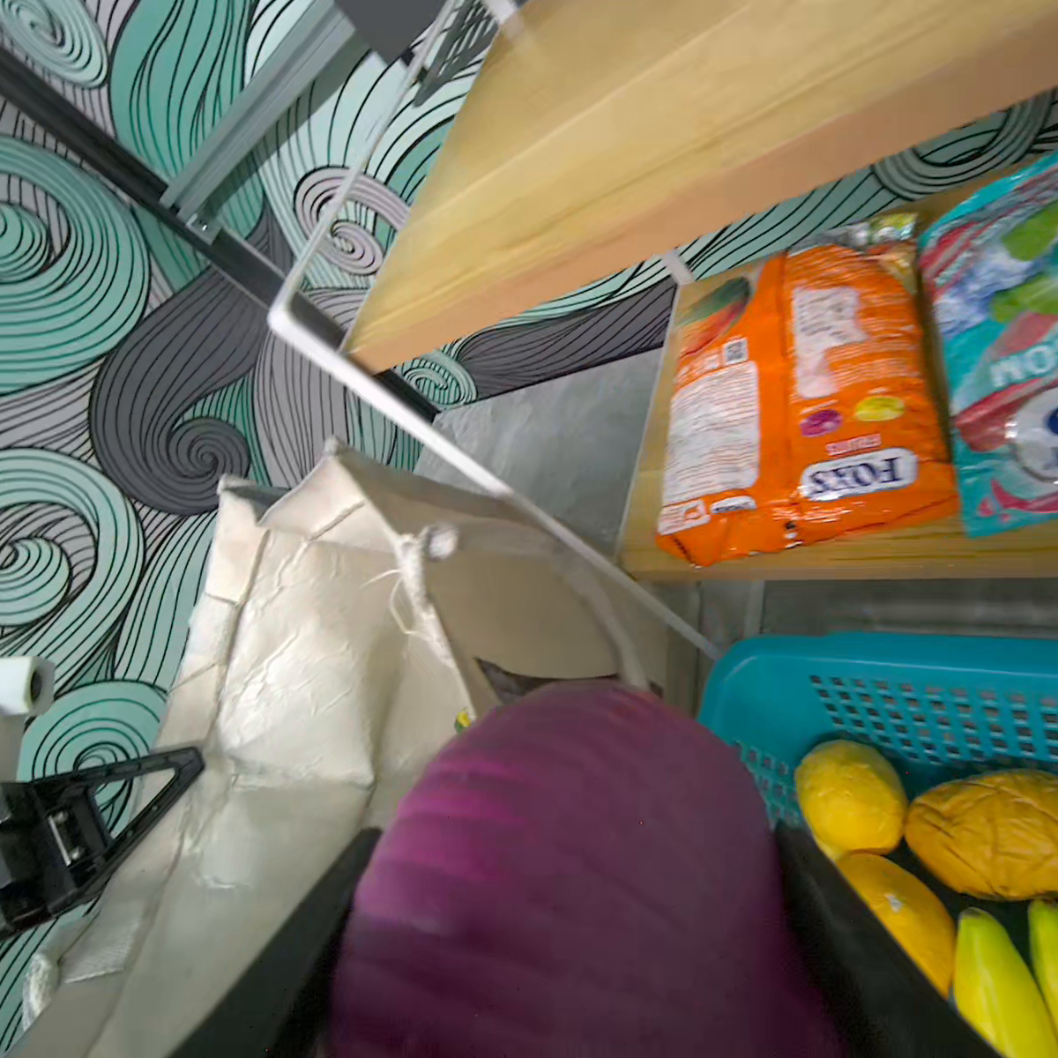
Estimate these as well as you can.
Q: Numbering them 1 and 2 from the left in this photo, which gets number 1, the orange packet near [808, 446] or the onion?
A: the onion
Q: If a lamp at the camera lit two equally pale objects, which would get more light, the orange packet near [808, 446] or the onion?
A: the onion
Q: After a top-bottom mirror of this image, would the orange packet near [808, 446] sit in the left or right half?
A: right
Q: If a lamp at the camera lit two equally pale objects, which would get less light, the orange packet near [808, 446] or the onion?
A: the orange packet
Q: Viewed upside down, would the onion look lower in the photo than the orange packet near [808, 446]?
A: no
